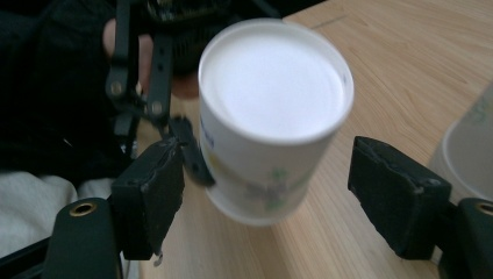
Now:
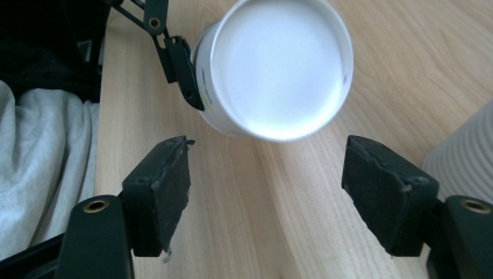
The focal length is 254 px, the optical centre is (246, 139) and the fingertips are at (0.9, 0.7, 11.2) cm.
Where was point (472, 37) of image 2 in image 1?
[432, 92]
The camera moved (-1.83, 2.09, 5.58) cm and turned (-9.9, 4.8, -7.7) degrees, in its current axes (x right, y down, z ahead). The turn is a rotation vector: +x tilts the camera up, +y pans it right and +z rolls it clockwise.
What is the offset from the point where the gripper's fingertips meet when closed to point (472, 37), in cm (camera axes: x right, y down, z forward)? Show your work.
Same point in image 1: (432, 92)
Lens distortion: small
Without the rotation = (432, 92) rotated by (9.9, -4.8, 7.7) degrees = (415, 73)
Shift in x = 415 - 472 = -57 px
Pixels from centre = 415 - 246 = 169 px
Depth = (focal length * move right - pixels from centre * move ahead) / shift = (254 * (-1.83) - 169 * 5.58) / (-57) = (-464.82 - 943.02) / (-57) = -1407.84 / (-57) = 24.7 cm
Right of the camera ≈ 22.3 cm
Down from the camera ≈ -10.0 cm
From the fingertips = (right, down, depth) - fingertips = (22.3, -10.0, 24.7) - (0.9, 0.7, 11.2) = (21.4, -10.7, 13.5) cm
Between the fingers? no
